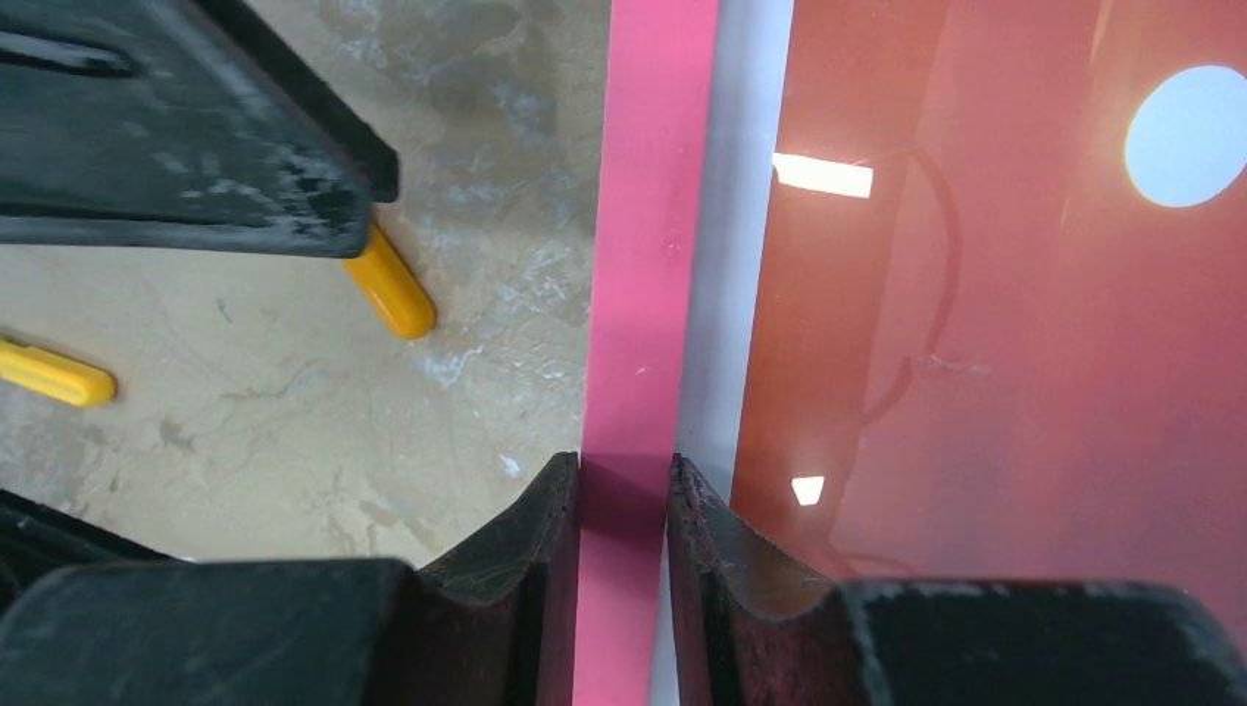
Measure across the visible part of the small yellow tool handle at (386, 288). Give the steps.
Real size ≈ 1.7 cm
Endpoints: (370, 300), (409, 271)
Size in the image = √((409 − 370)² + (300 − 271)²) = 49 px
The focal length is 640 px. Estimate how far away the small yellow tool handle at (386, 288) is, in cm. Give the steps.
Depth = focal length × real size / size in the image = 640 × 1.7 / 49 = 22.2 cm
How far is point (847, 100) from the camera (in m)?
0.146
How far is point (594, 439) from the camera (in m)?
0.136
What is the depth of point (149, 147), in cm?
8.7
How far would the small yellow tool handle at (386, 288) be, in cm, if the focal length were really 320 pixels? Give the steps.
Depth = focal length × real size / size in the image = 320 × 1.7 / 49 = 11.1 cm
